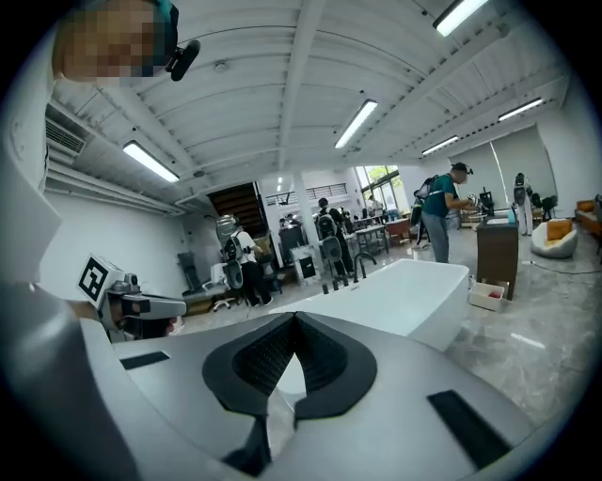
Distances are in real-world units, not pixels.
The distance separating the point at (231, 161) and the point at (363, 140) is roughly 2969 mm.
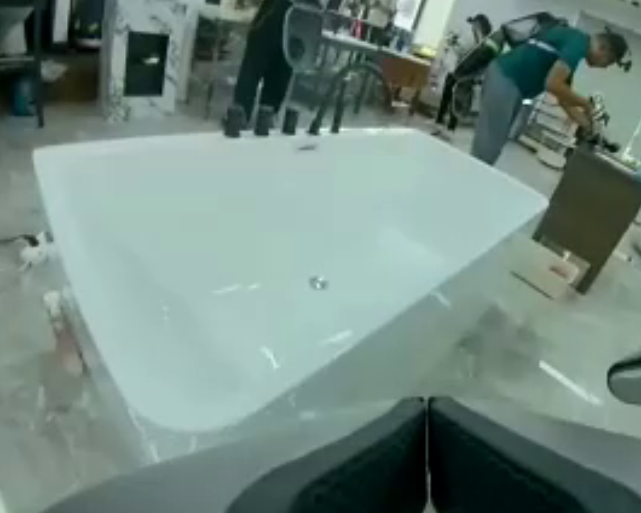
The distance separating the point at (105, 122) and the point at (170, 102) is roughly 461 mm.
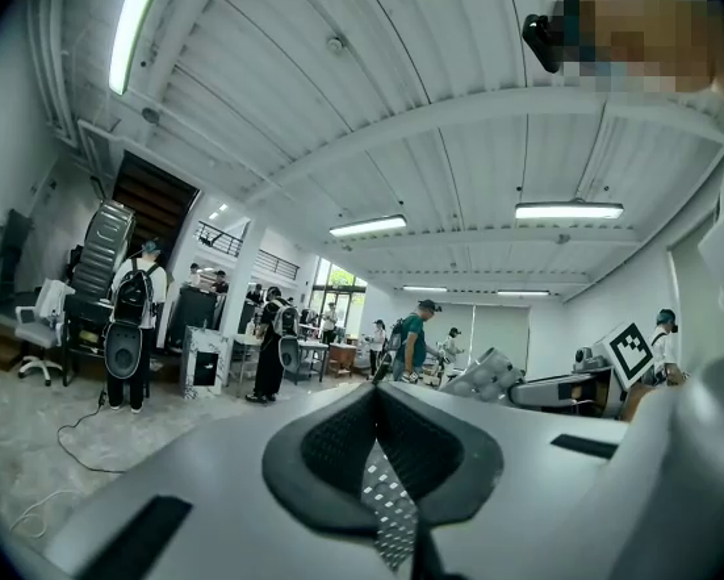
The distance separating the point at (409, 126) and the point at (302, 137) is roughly 1092 mm.
